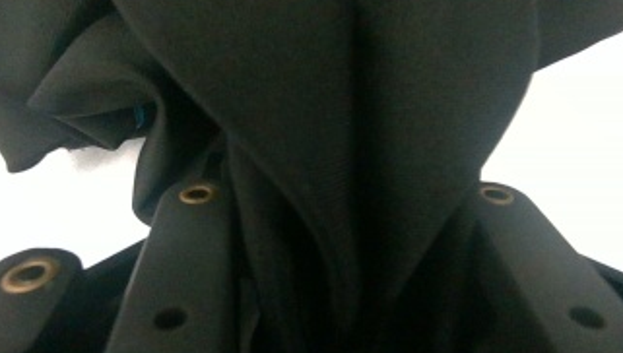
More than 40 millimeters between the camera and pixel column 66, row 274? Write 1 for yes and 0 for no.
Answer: 1
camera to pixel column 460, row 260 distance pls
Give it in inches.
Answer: 2.9 inches
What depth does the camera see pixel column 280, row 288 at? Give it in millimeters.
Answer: 69 millimeters
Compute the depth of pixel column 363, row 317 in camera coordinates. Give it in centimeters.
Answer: 7.6 centimeters
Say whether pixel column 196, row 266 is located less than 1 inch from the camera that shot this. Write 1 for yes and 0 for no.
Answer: 0
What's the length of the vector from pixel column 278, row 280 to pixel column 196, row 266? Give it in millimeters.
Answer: 14 millimeters
